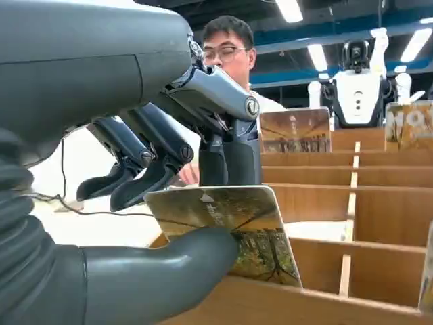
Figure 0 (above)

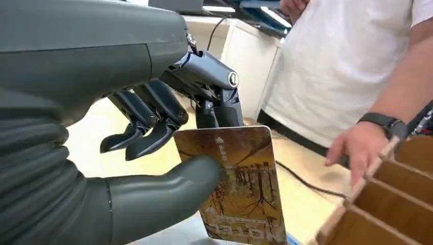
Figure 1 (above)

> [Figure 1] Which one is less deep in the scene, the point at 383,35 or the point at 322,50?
Looks like the point at 383,35.
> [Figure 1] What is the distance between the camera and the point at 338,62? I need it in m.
Around 0.56 m.
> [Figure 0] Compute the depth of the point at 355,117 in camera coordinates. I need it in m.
1.96 m from the camera.
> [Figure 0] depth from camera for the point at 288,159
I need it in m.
0.22 m.
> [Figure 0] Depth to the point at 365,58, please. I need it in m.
Estimated at 2.03 m.
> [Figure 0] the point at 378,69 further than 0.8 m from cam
Yes
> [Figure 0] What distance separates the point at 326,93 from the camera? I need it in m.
Around 2.09 m.
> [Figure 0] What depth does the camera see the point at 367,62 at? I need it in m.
That's 2.01 m.
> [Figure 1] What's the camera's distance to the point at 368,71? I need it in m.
0.54 m.
